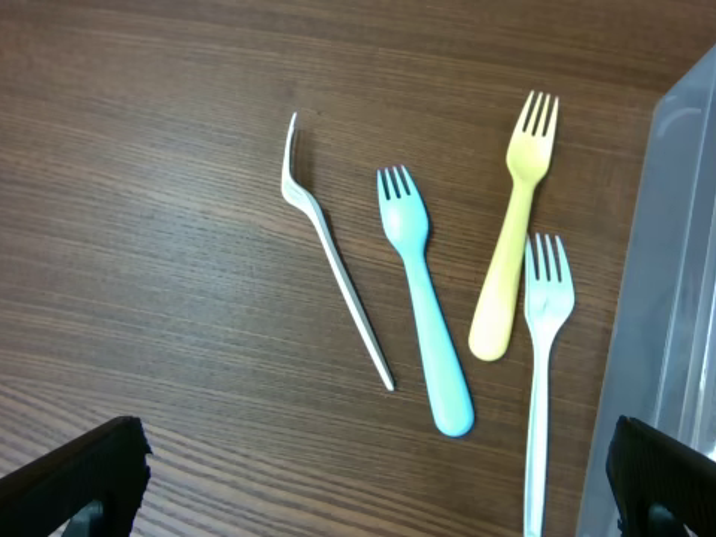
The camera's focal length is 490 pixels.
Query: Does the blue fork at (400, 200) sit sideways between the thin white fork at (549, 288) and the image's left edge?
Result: yes
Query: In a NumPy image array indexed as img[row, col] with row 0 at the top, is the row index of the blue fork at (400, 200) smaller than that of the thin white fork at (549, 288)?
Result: yes
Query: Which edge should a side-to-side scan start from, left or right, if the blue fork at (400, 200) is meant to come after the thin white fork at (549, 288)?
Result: right
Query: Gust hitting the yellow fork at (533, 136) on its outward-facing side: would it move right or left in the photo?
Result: left
